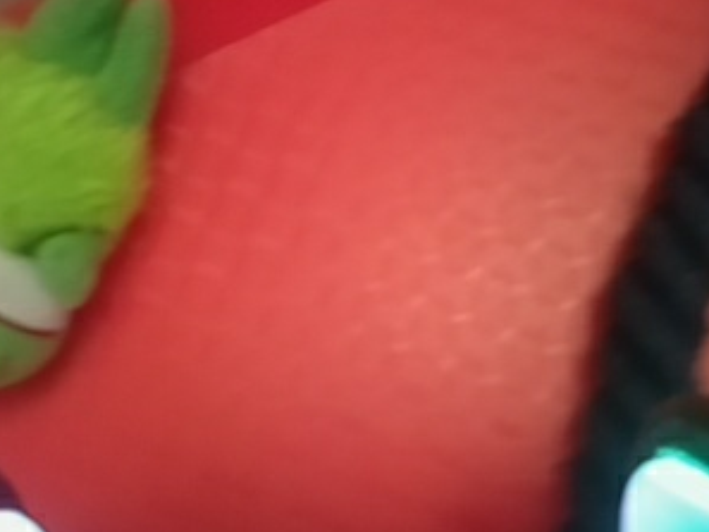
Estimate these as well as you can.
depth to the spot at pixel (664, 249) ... 5 inches
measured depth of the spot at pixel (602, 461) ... 5 inches
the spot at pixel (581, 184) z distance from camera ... 5 inches
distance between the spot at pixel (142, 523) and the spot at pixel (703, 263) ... 4 inches
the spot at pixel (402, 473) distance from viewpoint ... 5 inches
